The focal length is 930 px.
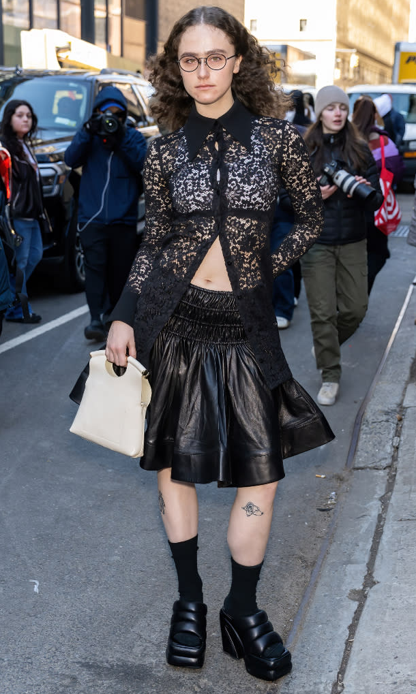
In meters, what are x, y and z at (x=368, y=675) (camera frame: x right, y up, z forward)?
(0.49, -1.00, 2.83)

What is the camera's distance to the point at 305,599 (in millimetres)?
3460

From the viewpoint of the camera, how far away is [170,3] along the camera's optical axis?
34921mm

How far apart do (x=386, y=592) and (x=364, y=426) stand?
2.03 meters

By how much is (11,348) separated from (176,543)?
15.0ft

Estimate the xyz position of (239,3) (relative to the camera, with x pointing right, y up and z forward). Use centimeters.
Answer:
(148, 1636, 4395)

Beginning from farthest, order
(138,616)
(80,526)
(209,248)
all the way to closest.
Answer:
(80,526)
(138,616)
(209,248)

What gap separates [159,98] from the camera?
296 cm

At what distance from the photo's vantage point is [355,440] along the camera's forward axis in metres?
5.27

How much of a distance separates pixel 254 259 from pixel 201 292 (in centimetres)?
19

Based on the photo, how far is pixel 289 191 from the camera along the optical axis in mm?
2877

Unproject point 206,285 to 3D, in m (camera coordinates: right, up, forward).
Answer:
(0.00, 0.19, 2.80)

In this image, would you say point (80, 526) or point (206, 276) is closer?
point (206, 276)

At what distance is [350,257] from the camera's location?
19.6 feet

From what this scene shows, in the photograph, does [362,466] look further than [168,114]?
Yes

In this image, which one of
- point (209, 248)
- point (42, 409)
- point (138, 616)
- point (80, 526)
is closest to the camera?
point (209, 248)

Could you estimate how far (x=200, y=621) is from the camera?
299 centimetres

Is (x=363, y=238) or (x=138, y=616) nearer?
(x=138, y=616)

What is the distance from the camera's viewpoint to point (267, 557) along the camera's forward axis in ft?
12.6

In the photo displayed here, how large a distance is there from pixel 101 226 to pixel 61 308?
166 centimetres

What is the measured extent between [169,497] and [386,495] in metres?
1.73

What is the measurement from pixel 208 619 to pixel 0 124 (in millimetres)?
6658

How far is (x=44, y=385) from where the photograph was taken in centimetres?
629
